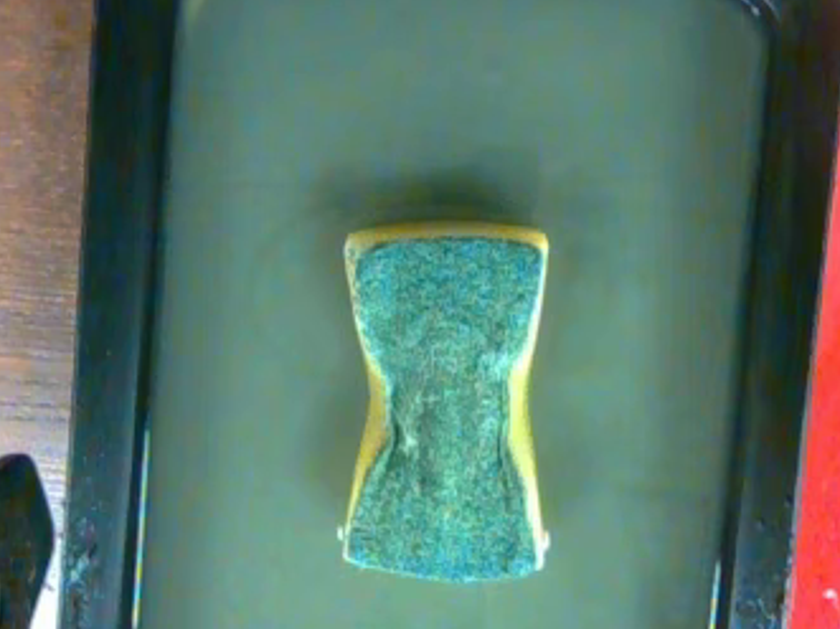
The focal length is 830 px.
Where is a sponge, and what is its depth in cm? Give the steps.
Pixel: (447, 277)
Edge pixels: (445, 224), (445, 579)
Size in the image = 579 - 224 = 355 px
Real size: about 9.6 cm
Depth = focal length * real size / size in the image = 830 * 9.6 / 355 = 22.4 cm
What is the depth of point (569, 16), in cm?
24.1
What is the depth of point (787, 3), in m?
0.219
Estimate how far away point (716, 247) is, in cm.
24.1
